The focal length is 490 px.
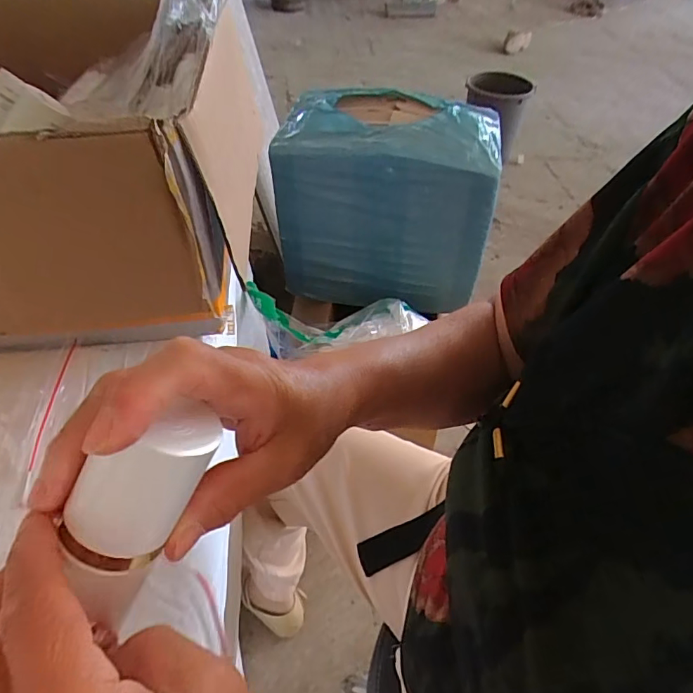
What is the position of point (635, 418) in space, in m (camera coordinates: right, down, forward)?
(0.128, 0.032, 0.218)

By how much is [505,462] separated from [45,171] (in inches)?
13.79

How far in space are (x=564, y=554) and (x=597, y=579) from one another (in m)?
0.017

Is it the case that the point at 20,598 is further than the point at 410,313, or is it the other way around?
the point at 410,313

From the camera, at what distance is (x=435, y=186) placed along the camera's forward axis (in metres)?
0.898

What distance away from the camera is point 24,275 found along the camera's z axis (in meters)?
0.397

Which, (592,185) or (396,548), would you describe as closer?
(396,548)

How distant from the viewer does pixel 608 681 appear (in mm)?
191

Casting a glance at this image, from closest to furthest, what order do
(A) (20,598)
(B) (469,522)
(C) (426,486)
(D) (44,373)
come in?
(A) (20,598), (B) (469,522), (D) (44,373), (C) (426,486)

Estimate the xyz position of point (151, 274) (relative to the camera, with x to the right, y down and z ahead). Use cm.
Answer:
(-16.6, -6.1, 41.9)

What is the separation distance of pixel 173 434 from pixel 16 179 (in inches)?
10.90

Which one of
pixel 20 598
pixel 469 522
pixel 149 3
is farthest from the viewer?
pixel 149 3

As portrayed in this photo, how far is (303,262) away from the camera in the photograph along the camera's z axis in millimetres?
1048

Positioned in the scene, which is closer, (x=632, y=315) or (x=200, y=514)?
(x=200, y=514)

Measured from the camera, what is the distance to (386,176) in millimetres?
896

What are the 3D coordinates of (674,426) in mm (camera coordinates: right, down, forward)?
(134, 33, 201)

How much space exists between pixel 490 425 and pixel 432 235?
0.753 meters

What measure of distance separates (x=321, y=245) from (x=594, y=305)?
805mm

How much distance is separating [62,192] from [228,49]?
243mm

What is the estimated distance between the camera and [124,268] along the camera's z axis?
1.345ft

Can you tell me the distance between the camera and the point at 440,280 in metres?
1.066

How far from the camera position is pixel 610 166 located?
250.9 cm

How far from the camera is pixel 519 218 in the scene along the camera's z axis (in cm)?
187.1
